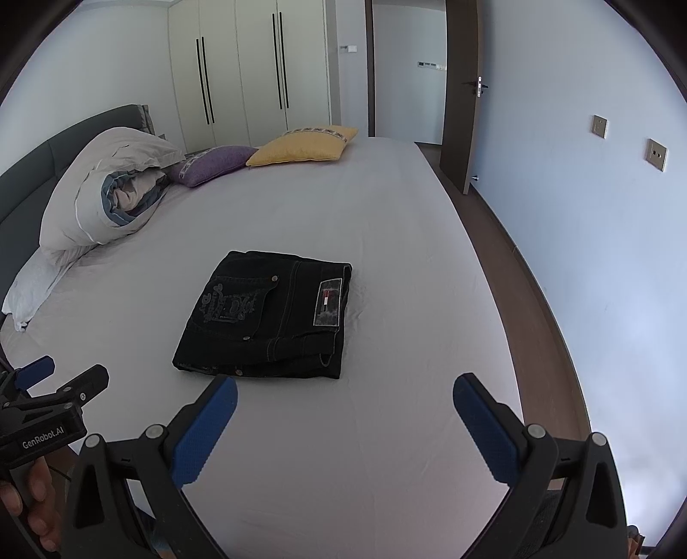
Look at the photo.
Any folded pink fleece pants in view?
No
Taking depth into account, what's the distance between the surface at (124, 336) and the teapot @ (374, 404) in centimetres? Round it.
I can't answer that: there isn't a teapot in the photo.
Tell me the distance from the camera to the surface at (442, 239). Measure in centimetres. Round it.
About 57 centimeters
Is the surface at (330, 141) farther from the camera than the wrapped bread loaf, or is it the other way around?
This image doesn't seem to have a wrapped bread loaf in it.
